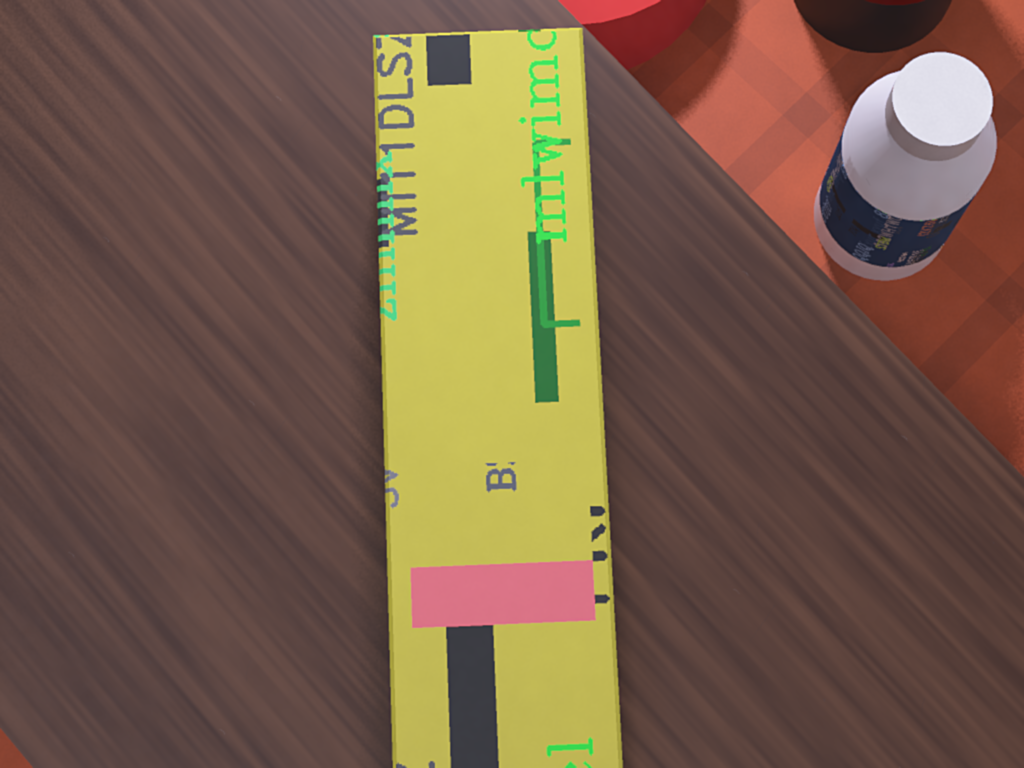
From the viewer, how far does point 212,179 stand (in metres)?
0.466

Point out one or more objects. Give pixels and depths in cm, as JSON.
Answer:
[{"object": "bottle", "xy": [906, 167], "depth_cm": 63.9}]

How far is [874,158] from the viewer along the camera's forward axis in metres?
0.645

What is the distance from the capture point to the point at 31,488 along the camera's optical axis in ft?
1.471

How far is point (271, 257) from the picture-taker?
0.462 metres

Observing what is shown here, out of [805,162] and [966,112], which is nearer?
[966,112]

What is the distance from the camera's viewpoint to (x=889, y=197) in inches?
25.58

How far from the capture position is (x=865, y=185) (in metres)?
0.654

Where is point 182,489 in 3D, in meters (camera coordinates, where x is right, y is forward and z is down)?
(-0.071, 0.448, 0.023)

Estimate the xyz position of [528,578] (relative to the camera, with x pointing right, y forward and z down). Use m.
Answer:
(0.003, 0.405, 0.038)

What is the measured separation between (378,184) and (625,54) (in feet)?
1.039

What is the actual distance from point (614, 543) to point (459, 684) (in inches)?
2.40

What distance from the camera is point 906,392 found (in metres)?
0.454

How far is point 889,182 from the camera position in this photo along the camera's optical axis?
646 millimetres

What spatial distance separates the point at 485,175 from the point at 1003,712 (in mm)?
156

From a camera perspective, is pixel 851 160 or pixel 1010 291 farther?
pixel 1010 291

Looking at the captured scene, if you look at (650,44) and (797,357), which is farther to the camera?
(650,44)

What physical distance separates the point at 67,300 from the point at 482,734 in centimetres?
14.0
